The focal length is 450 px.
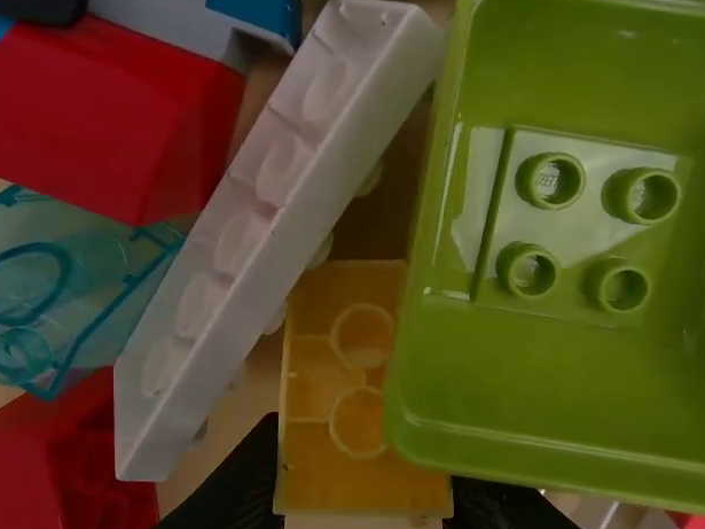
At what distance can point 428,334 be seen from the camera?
0.240 ft

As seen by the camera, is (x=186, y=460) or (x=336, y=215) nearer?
(x=336, y=215)

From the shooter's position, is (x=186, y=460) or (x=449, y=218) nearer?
(x=449, y=218)

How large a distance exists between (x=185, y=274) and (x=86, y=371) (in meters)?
0.027

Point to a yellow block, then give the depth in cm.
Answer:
[342,487], 7.9 cm

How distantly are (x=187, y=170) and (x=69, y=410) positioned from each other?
2.34 inches

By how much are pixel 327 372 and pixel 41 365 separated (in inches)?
2.02

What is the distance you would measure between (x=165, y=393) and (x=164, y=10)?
0.214 ft

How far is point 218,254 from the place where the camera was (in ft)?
0.263

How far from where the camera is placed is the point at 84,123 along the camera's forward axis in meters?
0.071

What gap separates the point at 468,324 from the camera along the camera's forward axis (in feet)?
0.249

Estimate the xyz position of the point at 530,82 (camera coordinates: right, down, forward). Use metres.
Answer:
(0.026, -0.027, 0.066)

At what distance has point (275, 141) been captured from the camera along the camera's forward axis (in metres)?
0.077

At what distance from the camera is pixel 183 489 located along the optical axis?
0.123m

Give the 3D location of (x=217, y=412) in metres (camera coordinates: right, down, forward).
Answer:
(-0.035, 0.039, 0.117)

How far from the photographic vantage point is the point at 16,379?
8.0 centimetres

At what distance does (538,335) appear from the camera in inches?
2.99

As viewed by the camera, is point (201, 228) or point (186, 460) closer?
point (201, 228)
